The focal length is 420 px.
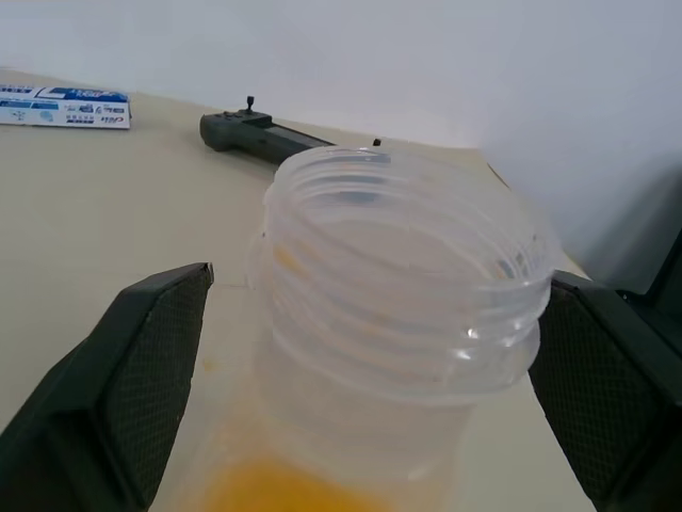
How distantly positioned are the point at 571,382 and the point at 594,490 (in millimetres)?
17

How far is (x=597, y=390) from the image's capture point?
6.8 centimetres

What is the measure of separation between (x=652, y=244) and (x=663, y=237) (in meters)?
0.024

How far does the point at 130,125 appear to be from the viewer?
513mm

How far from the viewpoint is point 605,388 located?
0.218ft

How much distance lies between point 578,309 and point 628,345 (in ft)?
0.034

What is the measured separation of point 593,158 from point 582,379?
33.80 inches

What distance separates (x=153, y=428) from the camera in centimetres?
6.8

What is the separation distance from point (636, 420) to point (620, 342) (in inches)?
0.45

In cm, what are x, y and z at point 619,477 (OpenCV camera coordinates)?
(4.4, 3.4, 6.4)

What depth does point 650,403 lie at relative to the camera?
0.192 ft

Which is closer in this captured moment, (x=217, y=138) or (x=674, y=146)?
(x=217, y=138)

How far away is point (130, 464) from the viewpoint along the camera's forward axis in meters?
0.061

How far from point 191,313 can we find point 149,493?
3.2cm

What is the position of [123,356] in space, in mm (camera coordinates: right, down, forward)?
(-31, 15, 60)

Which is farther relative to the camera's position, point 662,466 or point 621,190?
point 621,190

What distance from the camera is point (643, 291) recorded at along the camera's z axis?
94.4cm

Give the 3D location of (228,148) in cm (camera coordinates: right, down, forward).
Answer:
(-12.9, -12.9, 50.6)

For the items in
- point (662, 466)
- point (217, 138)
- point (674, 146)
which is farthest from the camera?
point (674, 146)

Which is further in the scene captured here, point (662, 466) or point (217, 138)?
point (217, 138)

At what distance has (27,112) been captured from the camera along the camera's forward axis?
445 millimetres

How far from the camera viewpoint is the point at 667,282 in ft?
2.413

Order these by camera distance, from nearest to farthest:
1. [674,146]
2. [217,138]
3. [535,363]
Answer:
[535,363], [217,138], [674,146]
